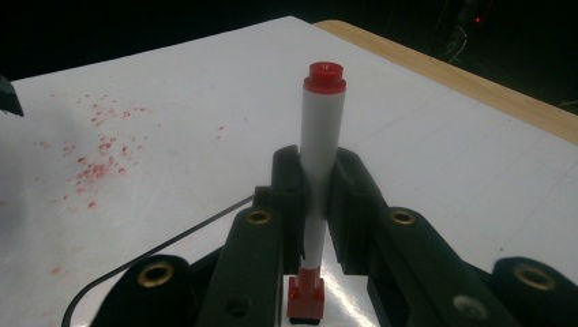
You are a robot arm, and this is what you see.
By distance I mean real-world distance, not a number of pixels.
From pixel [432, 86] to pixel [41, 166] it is 360 millimetres.
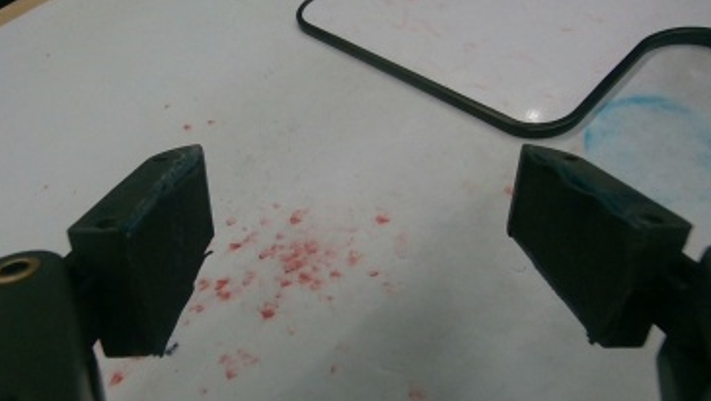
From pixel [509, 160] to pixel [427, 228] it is 41 millimetres.
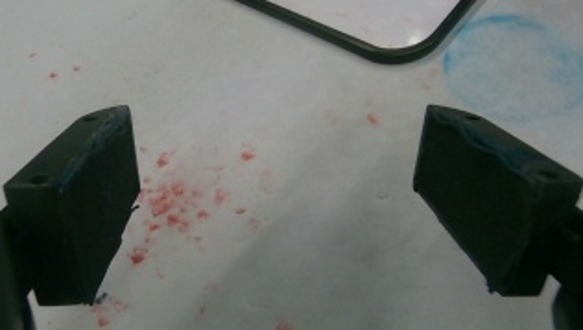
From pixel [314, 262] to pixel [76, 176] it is 71 millimetres.
